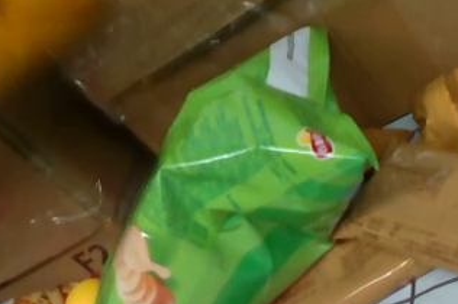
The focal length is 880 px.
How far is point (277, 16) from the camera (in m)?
0.44
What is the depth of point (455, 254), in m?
0.36
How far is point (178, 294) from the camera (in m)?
0.39
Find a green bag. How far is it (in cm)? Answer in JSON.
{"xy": [263, 165], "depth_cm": 35.3}
